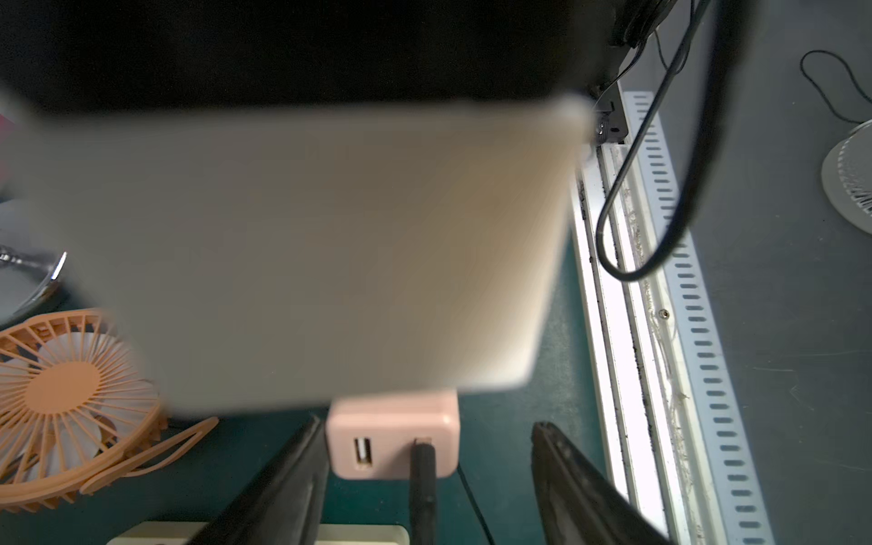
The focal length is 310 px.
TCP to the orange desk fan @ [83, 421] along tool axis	9 centimeters.
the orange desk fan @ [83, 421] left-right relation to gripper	Left.
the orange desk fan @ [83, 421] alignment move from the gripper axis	25 centimeters left; 11 centimeters down.
